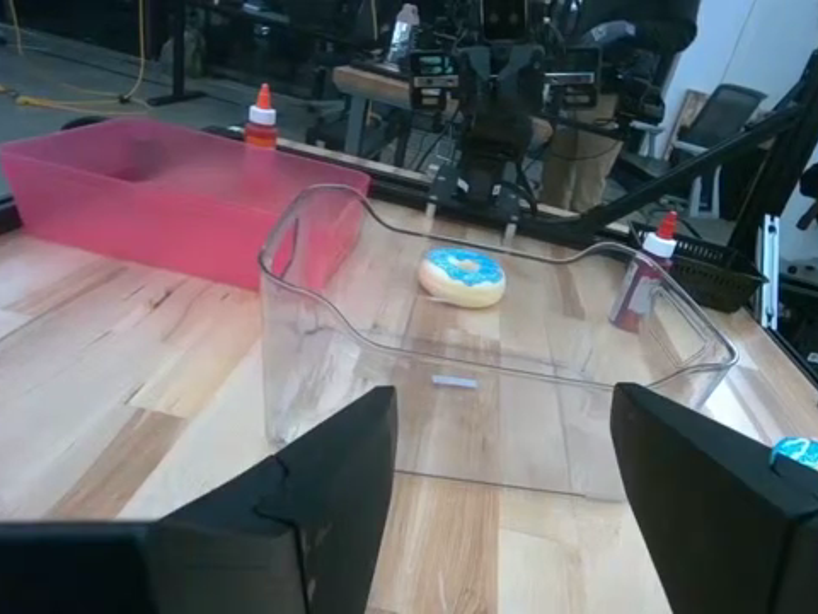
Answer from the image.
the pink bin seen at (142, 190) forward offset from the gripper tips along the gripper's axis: 31.8 centimetres
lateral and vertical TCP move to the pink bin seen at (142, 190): left: 25.0 centimetres; up: 0.2 centimetres
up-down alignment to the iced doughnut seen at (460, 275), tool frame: down: 8.5 centimetres
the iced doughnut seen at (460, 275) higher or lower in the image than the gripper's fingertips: higher
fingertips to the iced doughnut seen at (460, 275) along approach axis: 39.1 centimetres
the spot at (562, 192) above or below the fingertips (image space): above
